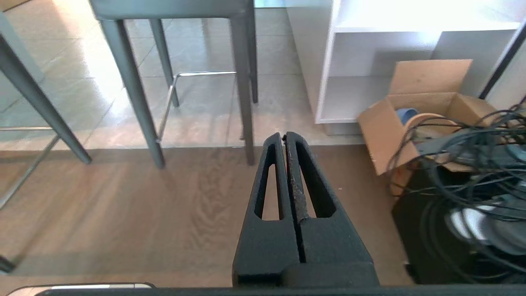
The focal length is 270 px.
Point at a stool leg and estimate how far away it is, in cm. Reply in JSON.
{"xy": [114, 29], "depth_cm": 68.6}
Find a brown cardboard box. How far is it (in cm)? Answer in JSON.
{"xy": [426, 82], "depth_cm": 91.2}
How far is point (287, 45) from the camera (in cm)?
180.2
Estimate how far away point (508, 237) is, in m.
0.474
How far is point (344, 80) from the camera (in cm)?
122.3
